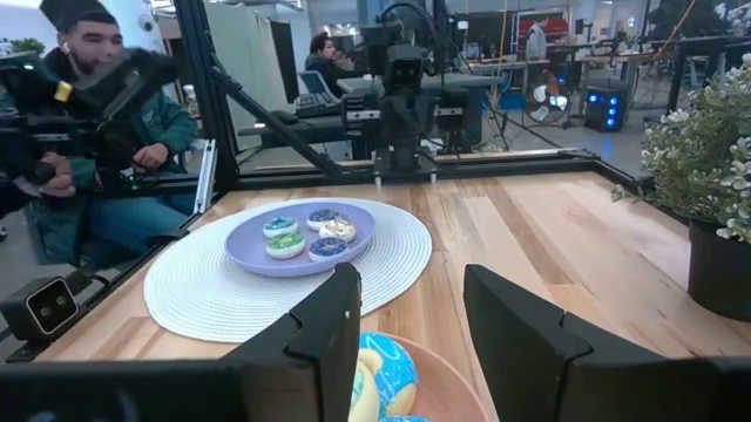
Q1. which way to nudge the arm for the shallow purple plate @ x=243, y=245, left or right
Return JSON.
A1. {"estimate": "left"}

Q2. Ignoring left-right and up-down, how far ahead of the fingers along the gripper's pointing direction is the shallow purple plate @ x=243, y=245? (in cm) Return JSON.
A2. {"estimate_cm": 35.4}

